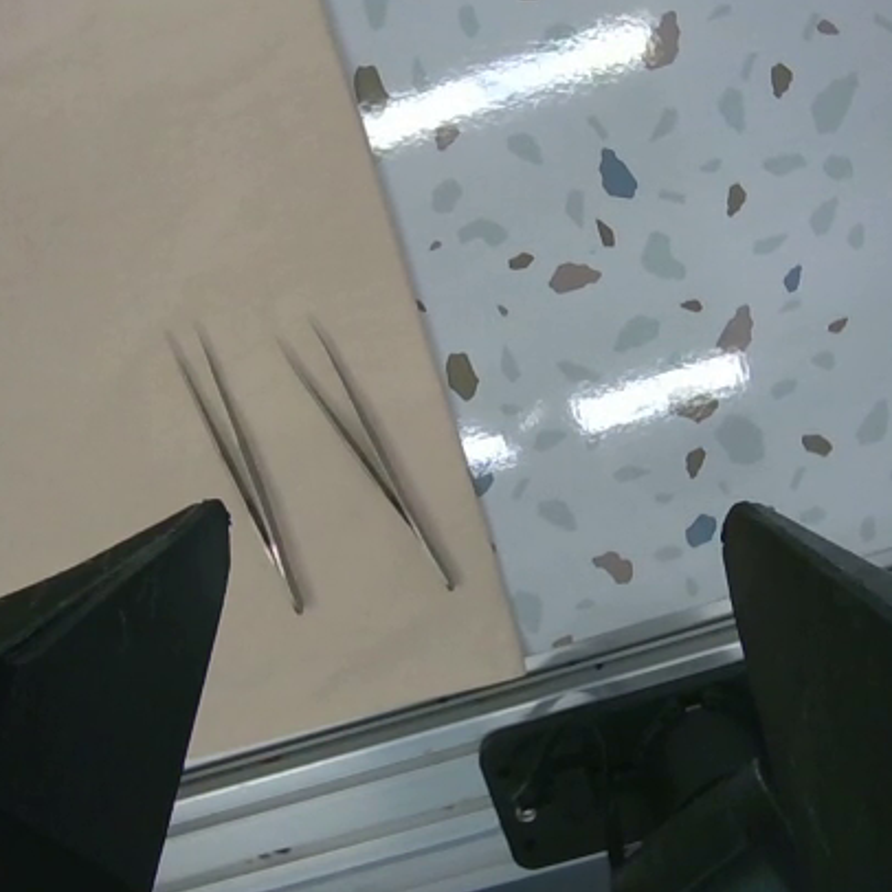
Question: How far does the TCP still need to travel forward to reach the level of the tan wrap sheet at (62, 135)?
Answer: 0.224 meters.

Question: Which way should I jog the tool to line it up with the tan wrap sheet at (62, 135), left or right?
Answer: Left.

